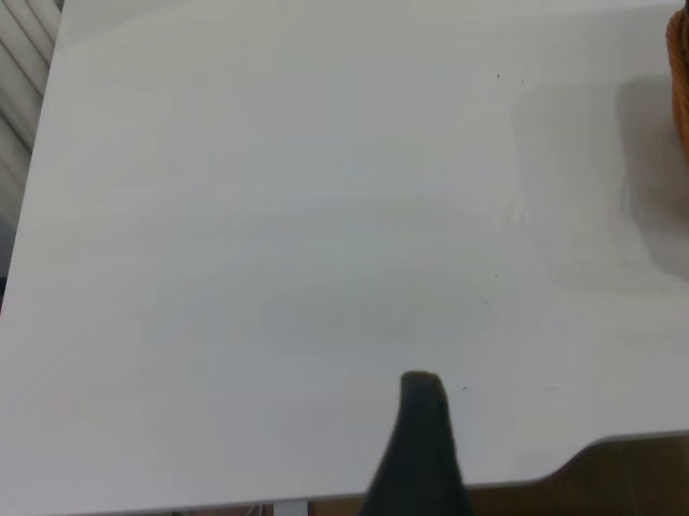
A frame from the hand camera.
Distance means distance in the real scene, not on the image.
Between point (101,453) and point (297,301), the distance is 179 mm.
Looking at point (101,453) and point (517,134), the one further back is point (517,134).
In the real scene, point (598,87) and point (363,340) are separated by 316 mm, point to point.
The depth of point (363,340) is 502 mm.
